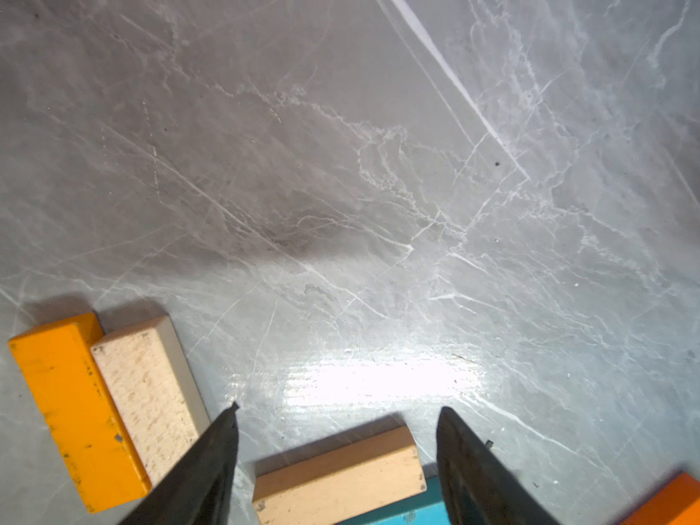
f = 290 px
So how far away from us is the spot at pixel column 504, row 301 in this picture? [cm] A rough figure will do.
16
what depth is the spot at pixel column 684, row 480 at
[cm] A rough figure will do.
21
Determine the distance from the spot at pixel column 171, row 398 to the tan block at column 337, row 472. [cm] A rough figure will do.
9
